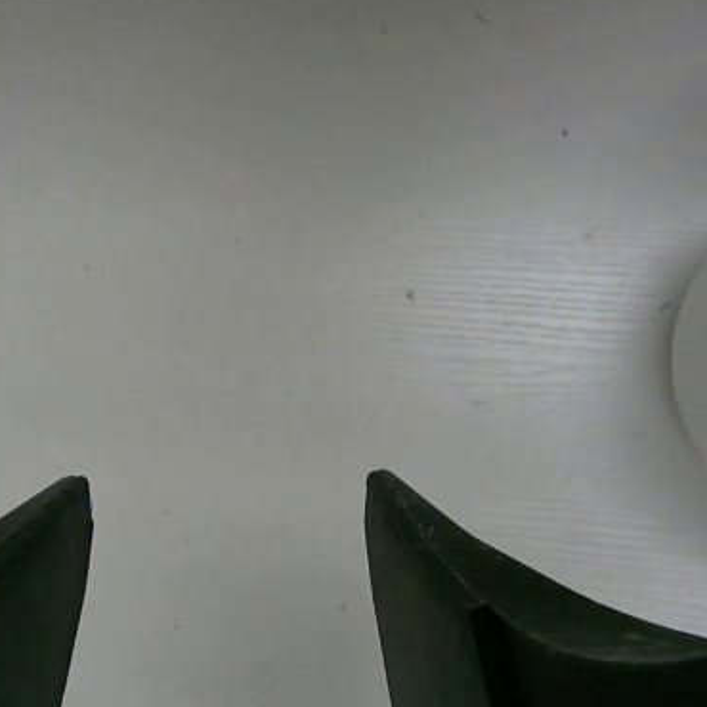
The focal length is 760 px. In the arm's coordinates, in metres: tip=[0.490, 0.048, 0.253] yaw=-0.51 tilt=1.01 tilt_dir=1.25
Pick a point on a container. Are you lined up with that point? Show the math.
Container: pixel (704, 373)
Where the gripper would land if it went straight down: (381, 478)
Gap right in the image ≈ 0.122 m
Gap up in the image ≈ 0.035 m
Image right, in the arm's axes = (cos(yaw), sin(yaw)) = (cos(-0.51), sin(-0.51)) = (0.873, -0.488)
Image up, in the arm's axes = (-sin(yaw), cos(yaw)) = (0.488, 0.873)
Move = gap right × image right + gap up × image up = 0.122 × (0.873, -0.488) + 0.035 × (0.488, 0.873) = (0.124, -0.029) m
Target = tip + move = (0.490, 0.048) + (0.124, -0.029) = (0.614, 0.019) m
Distance to move = √(0.124² + (-0.029)²) = 0.127 m
Lined up (within 0.02 m)? 0.127 ≥ 0.02, so no
